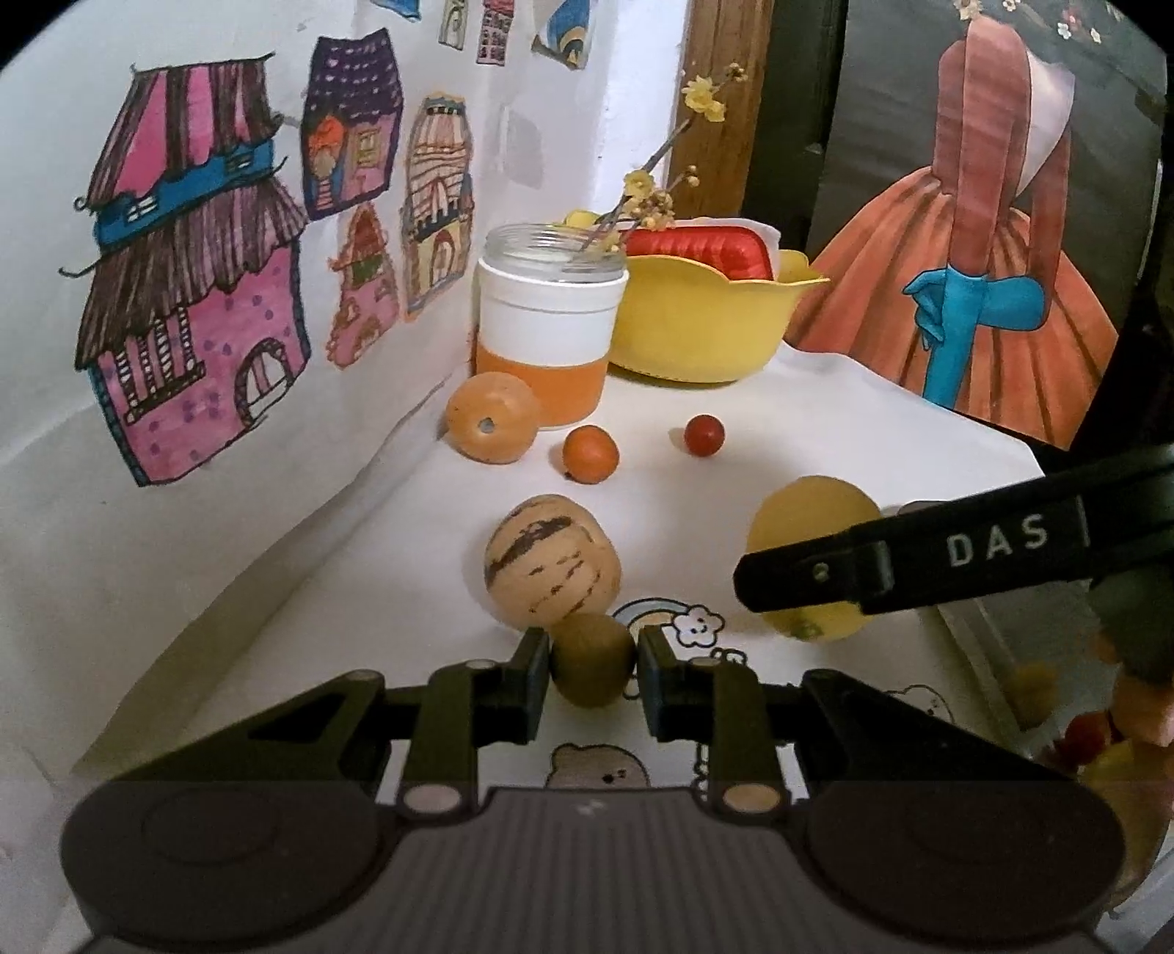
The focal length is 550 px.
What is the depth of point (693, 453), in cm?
31.8
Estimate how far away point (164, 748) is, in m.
0.125
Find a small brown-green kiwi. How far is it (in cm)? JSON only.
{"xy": [593, 650], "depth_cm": 14.7}
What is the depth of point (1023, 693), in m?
0.167
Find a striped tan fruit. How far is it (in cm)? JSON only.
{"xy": [552, 564], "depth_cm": 17.4}
